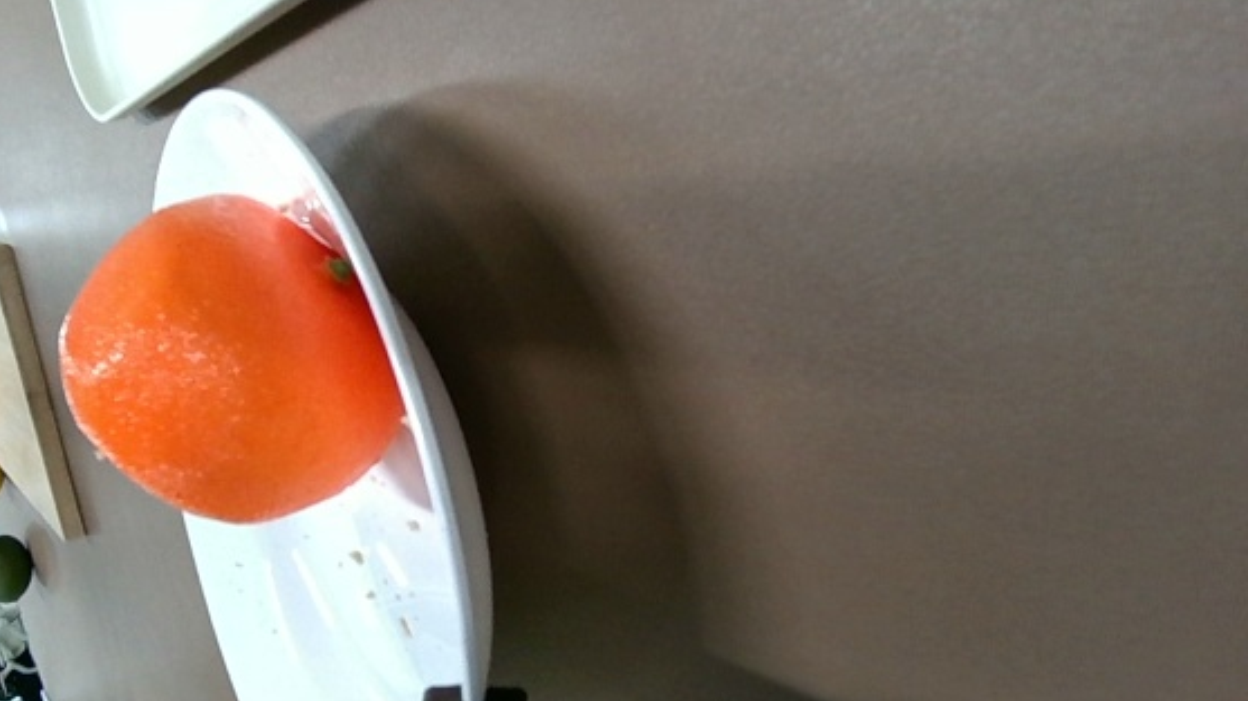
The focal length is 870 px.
As the camera sees it, how much left or right, up or down, and forward or back does the orange located at (x=225, y=366) need to travel to get to the plate located at (x=348, y=603)?
Right 0.7 centimeters, then down 6.5 centimeters, then forward 8.3 centimeters.
Given a maximum jaw aperture of 5 centimeters, is the orange located at (x=225, y=366) too wide to be grasped between the jaws? (yes/no)
Yes.
